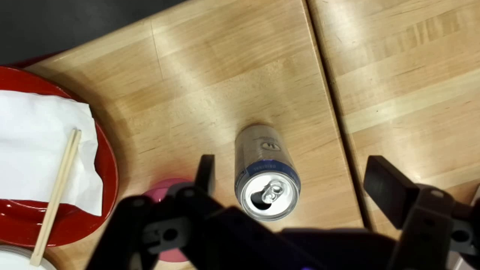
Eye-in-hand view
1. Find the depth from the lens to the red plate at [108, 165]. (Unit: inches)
13.8 in
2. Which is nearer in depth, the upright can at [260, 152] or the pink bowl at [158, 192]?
The upright can
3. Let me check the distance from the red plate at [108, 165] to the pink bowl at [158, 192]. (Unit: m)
0.075 m
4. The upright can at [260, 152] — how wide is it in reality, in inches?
2.5 in
